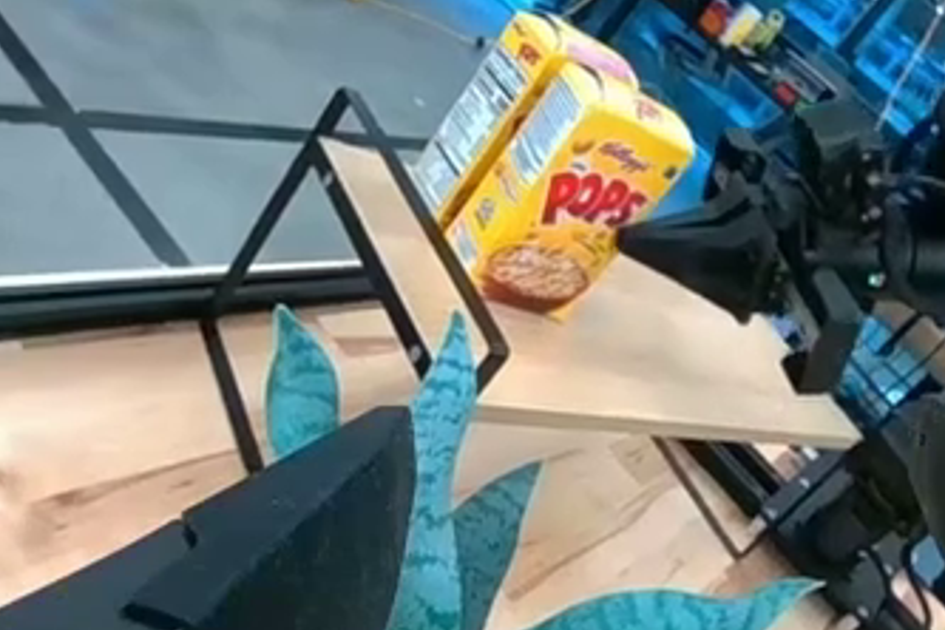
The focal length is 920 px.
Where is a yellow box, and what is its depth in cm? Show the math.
Pixel: (597, 157)
Endpoints: (505, 151), (614, 228)
Apparent span = sqrt((614 - 505)**2 + (228 - 151)**2) = 133 px
Real span ~ 7.3 cm
Depth = focal length * real span / apparent span = 920 * 7.3 / 133 = 50.5 cm
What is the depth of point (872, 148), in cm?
47.7
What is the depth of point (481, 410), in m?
0.419
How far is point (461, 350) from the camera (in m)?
0.290
